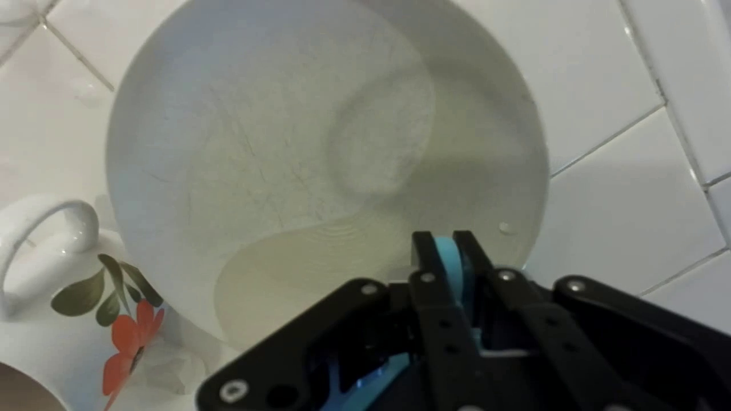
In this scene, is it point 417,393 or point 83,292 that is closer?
point 417,393

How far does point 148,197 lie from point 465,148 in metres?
0.165

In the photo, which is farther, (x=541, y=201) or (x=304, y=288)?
(x=304, y=288)

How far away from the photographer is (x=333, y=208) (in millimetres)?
238

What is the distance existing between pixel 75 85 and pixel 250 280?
0.137 meters

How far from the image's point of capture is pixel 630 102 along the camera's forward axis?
8.65 inches

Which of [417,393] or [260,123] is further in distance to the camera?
[260,123]

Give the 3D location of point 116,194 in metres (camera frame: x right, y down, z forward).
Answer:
(-0.124, -0.007, 0.207)

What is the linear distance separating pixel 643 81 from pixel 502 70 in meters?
0.088

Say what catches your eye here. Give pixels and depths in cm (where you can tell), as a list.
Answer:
- plate (274, 148): 22.3 cm
- cup (452, 263)
- white mug (62, 342): 18.0 cm

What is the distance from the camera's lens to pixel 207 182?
0.747 ft

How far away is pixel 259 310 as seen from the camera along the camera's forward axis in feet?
0.829

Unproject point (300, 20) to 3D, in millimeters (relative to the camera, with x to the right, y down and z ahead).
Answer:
(-31, -85, 189)

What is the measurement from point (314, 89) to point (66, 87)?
0.420ft

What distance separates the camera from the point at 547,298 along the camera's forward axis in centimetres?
12.2

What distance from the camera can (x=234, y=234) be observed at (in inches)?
9.53

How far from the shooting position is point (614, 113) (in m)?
0.222

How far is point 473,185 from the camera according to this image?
0.222 m
